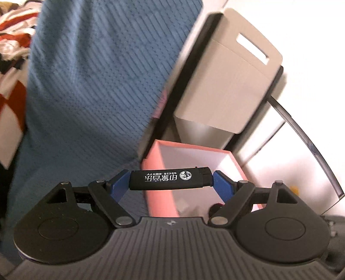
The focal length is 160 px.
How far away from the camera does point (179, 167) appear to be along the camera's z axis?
555 millimetres

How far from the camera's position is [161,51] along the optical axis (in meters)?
0.322

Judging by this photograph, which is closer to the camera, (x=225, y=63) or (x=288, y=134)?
(x=225, y=63)

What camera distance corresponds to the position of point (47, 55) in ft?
0.780

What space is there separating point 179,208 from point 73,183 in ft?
0.964

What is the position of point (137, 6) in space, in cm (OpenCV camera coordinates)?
(-7.5, -26.5, 24.6)

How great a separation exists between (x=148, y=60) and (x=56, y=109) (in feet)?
0.846

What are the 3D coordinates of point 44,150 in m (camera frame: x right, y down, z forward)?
(-0.360, 0.040, 0.340)

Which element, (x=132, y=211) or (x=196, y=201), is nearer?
(x=132, y=211)

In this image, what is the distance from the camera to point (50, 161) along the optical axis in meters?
0.349

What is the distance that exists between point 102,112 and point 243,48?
1.357 ft

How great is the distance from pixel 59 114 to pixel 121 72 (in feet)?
0.633

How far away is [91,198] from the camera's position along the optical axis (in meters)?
0.085

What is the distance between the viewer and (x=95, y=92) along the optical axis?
0.339 metres

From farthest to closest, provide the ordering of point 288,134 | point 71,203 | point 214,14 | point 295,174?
point 288,134, point 295,174, point 214,14, point 71,203

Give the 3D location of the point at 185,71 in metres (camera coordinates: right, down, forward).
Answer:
(0.029, -0.155, 0.370)

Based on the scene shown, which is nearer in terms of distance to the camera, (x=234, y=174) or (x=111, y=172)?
(x=111, y=172)

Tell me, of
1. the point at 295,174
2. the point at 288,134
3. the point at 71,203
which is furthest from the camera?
the point at 288,134

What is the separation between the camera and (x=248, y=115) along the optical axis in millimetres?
542

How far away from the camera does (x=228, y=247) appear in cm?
4.4

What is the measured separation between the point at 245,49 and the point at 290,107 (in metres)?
0.317

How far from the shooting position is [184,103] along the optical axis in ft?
1.428
